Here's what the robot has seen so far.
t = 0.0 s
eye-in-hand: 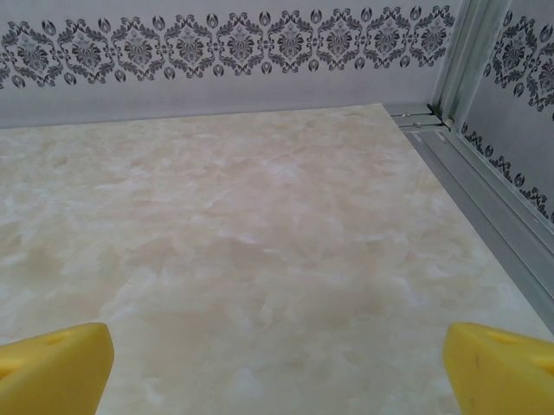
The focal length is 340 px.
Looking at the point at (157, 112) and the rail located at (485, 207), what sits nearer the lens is the rail located at (485, 207).
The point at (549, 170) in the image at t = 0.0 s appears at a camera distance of thirty-eight centimetres.
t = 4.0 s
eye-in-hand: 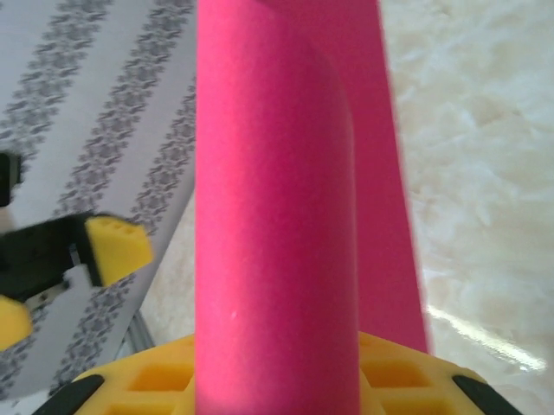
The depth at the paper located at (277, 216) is five centimetres.
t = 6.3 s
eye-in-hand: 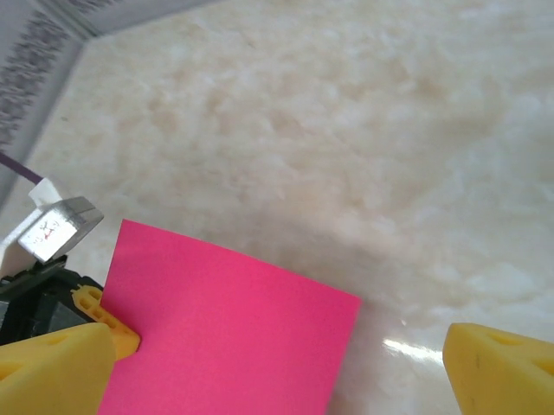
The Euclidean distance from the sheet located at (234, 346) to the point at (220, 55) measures forty-four centimetres.
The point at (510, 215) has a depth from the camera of twenty-six centimetres.
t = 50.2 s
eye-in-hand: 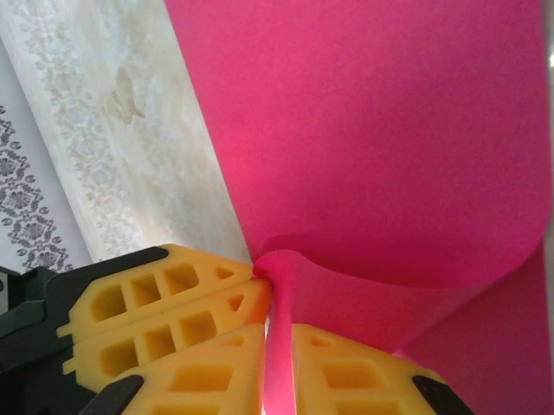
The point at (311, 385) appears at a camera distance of six centimetres.
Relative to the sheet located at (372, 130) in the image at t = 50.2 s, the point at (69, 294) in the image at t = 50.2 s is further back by three centimetres.
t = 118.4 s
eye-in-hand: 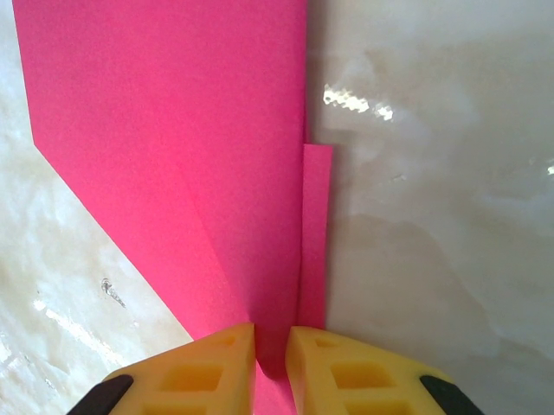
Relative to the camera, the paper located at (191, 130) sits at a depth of nine centimetres.
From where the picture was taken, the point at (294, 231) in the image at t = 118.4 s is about eight centimetres away.
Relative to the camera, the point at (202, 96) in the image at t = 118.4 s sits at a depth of eight centimetres.
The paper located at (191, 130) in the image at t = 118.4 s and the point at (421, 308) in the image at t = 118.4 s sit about seven centimetres from each other.
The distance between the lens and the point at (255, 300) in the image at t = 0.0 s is twenty-six centimetres.
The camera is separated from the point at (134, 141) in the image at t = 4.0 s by seventy-two centimetres.
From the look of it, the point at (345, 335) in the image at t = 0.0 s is twenty-four centimetres from the camera.
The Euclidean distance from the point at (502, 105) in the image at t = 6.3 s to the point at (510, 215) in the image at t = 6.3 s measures ten centimetres.
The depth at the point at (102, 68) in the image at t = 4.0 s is sixty-seven centimetres.
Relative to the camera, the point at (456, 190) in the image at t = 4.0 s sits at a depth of twenty-nine centimetres.
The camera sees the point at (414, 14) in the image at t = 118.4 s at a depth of six centimetres.
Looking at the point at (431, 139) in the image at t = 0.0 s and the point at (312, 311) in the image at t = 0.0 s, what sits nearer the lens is the point at (312, 311) in the image at t = 0.0 s.
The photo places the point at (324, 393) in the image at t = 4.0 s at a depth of five centimetres.
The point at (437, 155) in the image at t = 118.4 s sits seven centimetres from the camera.
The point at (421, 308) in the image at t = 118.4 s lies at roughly seven centimetres from the camera.
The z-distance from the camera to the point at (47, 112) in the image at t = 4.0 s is sixty-four centimetres.
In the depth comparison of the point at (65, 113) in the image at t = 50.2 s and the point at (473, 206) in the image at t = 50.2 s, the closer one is the point at (473, 206) in the image at t = 50.2 s.
